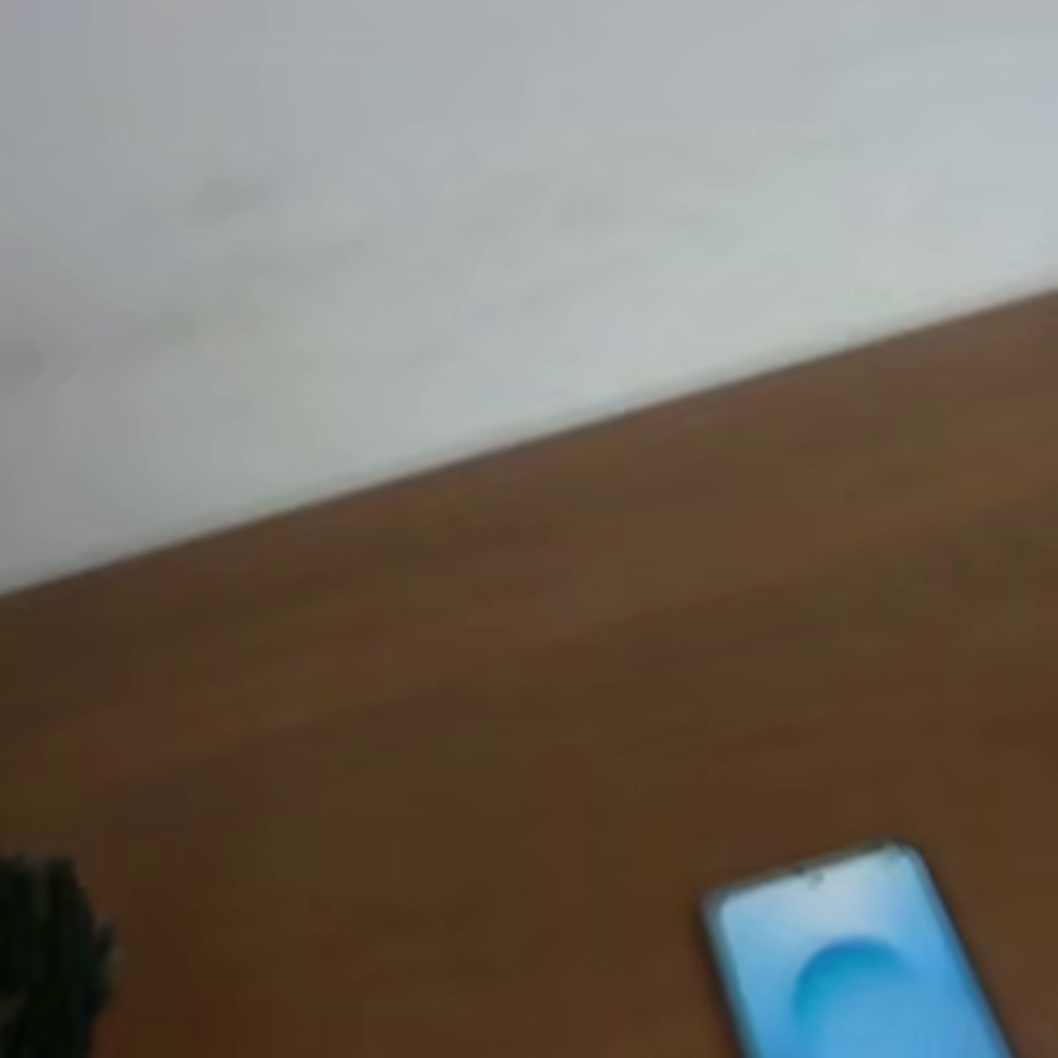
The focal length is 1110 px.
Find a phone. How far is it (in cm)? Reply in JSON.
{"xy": [878, 1052], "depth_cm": 33.6}
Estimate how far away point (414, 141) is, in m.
0.491
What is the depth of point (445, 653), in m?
0.498
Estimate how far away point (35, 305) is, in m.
0.497
